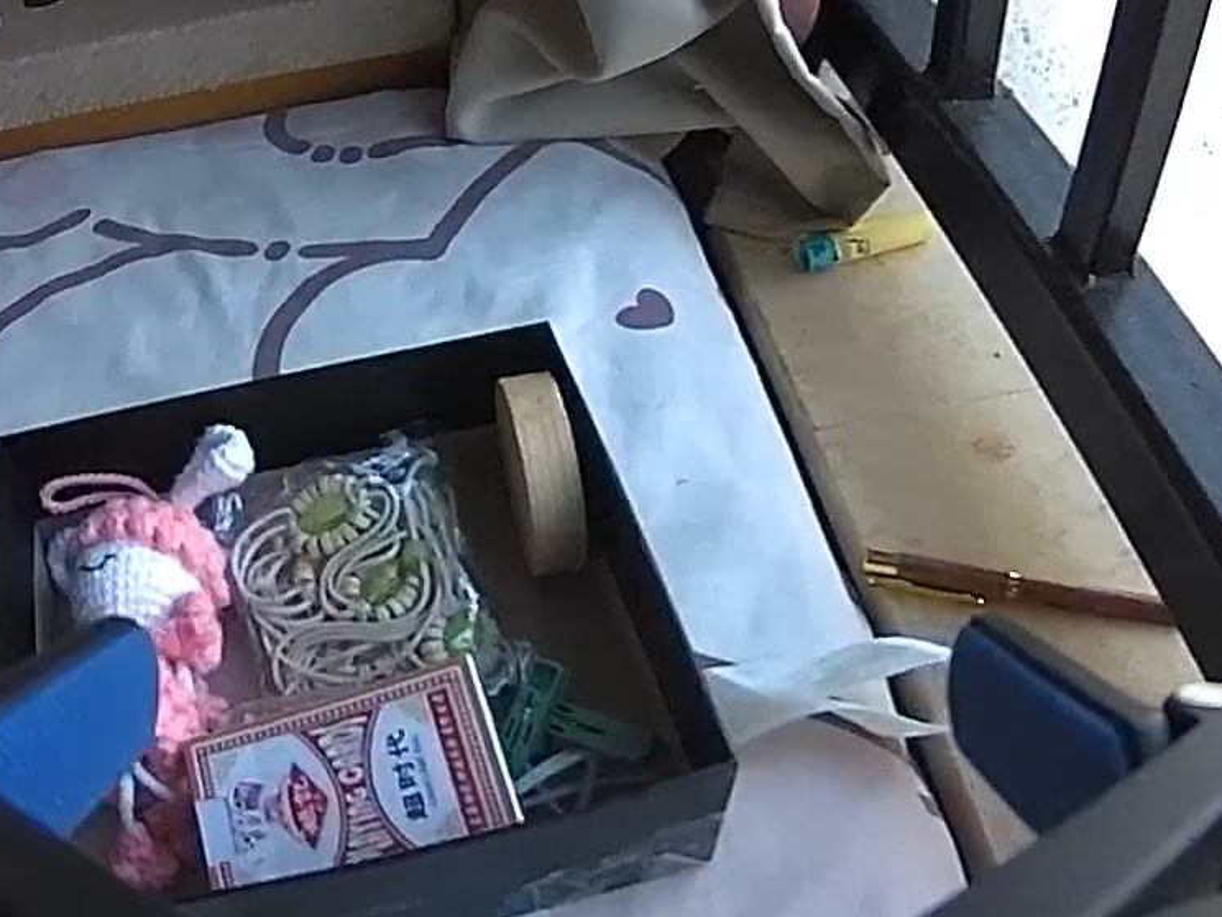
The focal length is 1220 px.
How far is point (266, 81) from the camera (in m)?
0.620
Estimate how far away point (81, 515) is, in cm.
39.6
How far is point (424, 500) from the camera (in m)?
0.396
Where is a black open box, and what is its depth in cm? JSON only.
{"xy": [13, 502], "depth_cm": 37.4}
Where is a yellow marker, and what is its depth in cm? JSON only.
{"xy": [868, 242], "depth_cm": 61.0}
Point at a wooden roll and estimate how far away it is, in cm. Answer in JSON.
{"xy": [542, 472], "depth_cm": 37.5}
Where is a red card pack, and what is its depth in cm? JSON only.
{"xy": [358, 776], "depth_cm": 31.2}
